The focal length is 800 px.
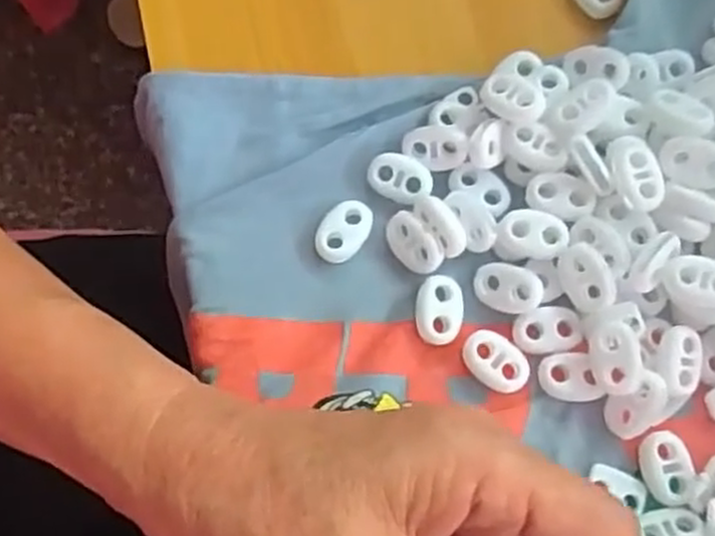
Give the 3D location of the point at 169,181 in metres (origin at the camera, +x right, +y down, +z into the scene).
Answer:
(-0.067, -0.031, 0.283)

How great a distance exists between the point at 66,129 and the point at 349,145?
2.179ft

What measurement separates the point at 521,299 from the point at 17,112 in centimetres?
75.8

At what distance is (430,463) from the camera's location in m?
0.190

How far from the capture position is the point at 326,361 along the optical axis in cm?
26.1

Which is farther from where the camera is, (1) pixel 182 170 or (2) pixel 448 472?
(1) pixel 182 170

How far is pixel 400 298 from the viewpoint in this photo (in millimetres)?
267

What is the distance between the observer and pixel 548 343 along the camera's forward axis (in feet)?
0.851

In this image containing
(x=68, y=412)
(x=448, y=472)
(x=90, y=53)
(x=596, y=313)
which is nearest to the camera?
(x=448, y=472)

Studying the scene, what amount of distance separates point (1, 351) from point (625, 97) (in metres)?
0.212

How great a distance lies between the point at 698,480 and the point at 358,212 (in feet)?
0.447

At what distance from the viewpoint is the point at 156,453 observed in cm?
20.3

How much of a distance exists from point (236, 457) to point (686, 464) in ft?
0.464

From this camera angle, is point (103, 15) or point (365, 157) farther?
point (103, 15)

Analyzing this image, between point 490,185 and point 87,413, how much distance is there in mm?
148

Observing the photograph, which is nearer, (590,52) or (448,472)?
(448,472)

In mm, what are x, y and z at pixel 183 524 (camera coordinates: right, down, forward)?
(-43, 63, 195)

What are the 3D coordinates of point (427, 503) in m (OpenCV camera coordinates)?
(0.017, 0.056, 0.190)

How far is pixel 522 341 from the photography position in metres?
0.259

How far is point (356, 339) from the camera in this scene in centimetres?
26.2

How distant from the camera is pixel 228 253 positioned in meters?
0.272

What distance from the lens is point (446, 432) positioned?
194mm

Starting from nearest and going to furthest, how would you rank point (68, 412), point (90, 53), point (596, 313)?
1. point (68, 412)
2. point (596, 313)
3. point (90, 53)
